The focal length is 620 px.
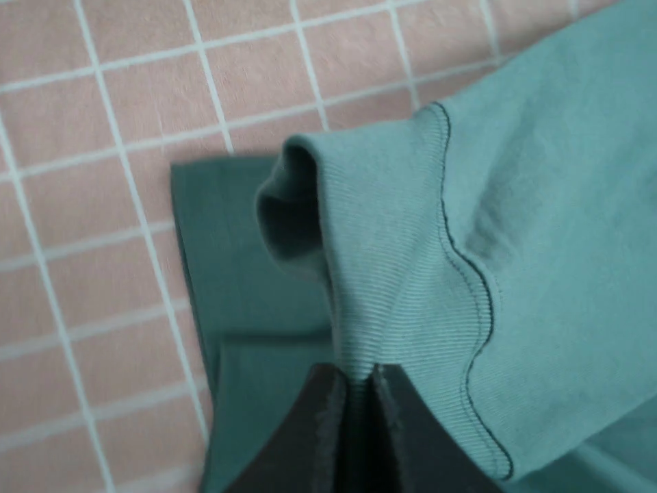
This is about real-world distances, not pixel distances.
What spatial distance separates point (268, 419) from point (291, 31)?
181mm

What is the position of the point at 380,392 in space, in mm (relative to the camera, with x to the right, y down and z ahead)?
(8, 24, 100)

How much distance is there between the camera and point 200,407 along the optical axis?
282 millimetres

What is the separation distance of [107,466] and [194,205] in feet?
0.399

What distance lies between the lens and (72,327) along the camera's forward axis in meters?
0.274

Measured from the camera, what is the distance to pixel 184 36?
0.285 meters

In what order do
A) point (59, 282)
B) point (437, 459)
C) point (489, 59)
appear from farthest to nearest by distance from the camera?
point (489, 59), point (59, 282), point (437, 459)

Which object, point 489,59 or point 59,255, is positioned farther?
point 489,59

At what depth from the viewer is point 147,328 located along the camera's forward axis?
27.9cm

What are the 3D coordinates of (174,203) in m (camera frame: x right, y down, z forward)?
(-0.069, -0.019, 0.282)

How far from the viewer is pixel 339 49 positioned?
29.6cm

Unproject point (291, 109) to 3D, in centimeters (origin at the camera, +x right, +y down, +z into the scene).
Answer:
(-1.7, -6.4, 29.2)

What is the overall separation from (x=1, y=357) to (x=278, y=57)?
0.592 feet

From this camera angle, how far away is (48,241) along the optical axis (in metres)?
0.274

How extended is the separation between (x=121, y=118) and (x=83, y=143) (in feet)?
0.065

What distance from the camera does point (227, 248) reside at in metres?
0.283

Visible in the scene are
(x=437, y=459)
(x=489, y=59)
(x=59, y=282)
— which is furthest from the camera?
(x=489, y=59)

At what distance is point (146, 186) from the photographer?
0.281 m

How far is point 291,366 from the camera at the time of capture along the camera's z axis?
28.7 centimetres

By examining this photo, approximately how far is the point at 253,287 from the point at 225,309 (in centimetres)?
1.6

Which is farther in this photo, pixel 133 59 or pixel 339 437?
pixel 133 59

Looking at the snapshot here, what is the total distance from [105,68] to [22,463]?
17.5 centimetres

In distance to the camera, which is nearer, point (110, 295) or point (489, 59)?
point (110, 295)
